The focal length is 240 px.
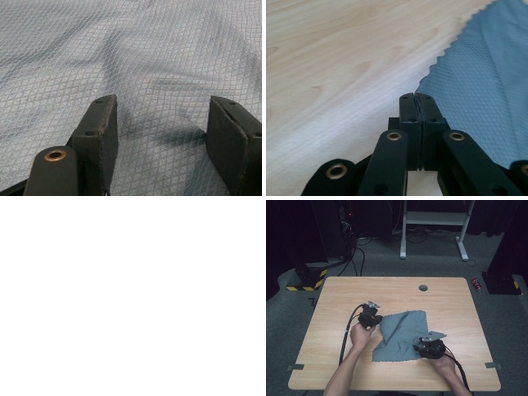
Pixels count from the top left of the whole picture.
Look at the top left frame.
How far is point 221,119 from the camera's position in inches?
3.30

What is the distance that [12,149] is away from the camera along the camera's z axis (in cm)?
10.9

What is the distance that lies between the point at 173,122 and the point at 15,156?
0.069m

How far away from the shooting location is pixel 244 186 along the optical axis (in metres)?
0.070

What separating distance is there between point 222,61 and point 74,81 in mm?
74

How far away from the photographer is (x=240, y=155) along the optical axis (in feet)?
0.232

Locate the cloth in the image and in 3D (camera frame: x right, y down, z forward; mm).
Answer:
(159, 41), at (15, -30, 132)

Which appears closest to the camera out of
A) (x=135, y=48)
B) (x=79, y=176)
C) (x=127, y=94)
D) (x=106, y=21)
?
(x=79, y=176)

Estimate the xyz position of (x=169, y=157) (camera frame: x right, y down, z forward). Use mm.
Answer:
(15, 23, 92)

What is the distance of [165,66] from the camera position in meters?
0.118

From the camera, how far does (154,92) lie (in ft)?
0.347

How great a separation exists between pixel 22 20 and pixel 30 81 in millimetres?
52

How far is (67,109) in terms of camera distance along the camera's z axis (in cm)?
10.7

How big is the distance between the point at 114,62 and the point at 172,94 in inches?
1.36

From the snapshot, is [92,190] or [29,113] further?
[29,113]

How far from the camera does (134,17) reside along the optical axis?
0.154 metres

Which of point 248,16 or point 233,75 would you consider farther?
point 248,16

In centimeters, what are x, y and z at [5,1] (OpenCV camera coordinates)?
(-8.2, -6.3, 16.5)
